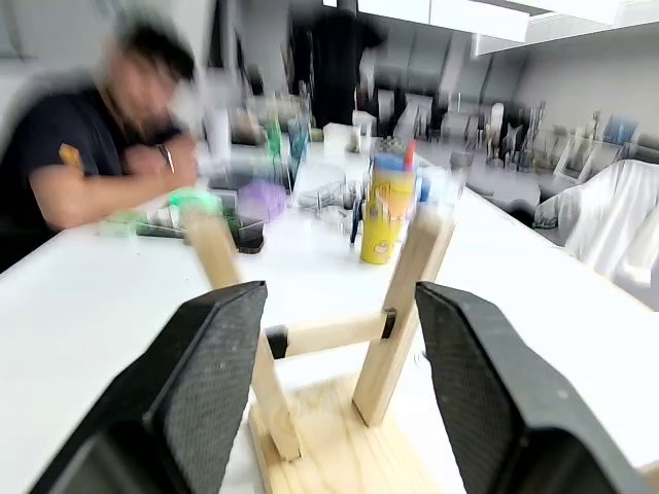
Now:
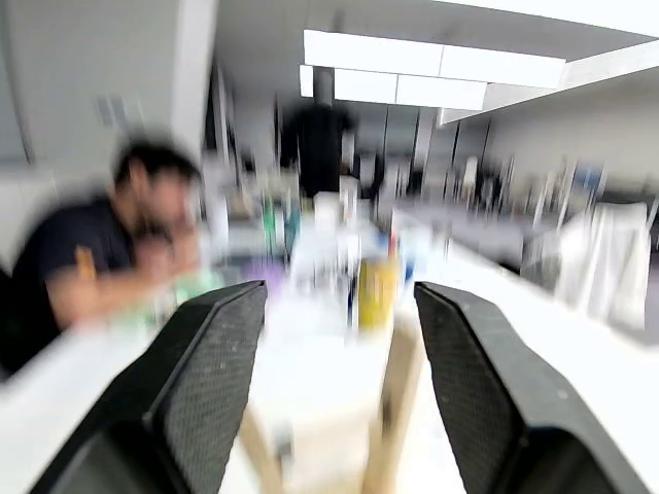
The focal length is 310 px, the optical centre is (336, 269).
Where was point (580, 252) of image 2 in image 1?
[600, 206]
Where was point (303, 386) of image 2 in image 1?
[299, 305]
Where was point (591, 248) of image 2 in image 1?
[614, 203]
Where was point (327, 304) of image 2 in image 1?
[330, 232]
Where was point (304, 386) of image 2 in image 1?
[300, 305]
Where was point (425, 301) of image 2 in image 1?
on the gripper
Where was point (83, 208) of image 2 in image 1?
[70, 97]
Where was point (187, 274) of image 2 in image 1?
[183, 190]
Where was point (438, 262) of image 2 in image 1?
[449, 206]
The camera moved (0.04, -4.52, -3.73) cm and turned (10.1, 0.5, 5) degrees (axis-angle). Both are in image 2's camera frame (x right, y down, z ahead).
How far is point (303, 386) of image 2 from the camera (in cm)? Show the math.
Match in image 1: (299, 305)
Lens distortion: small
With the camera's turn undone = (299, 305) rotated by (-10.1, -0.5, -5) degrees = (301, 366)
Disparity in y = 366 - 386 = -20 px
Pixels from centre = 366 - 269 = 97 px
Depth = (focal length × move down - pixels from centre × move ahead) / disparity = (310 × (-4.52) - 97 × (-3.73)) / (-20) = (-1401.2 - (-361.81)) / (-20) = -1039.39 / (-20) = 52.0 cm
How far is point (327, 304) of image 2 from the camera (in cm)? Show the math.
Match in image 1: (330, 232)
Lens distortion: small
With the camera's turn undone = (330, 232) rotated by (-10.1, -0.5, -5) degrees = (327, 288)
Disparity in y = 288 - 304 = -16 px
Pixels from centre = 288 - 269 = 19 px
Depth = (focal length × move down - pixels from centre × move ahead) / disparity = (310 × (-4.52) - 19 × (-3.73)) / (-16) = (-1401.2 - (-70.87)) / (-16) = -1330.33 / (-16) = 83.1 cm
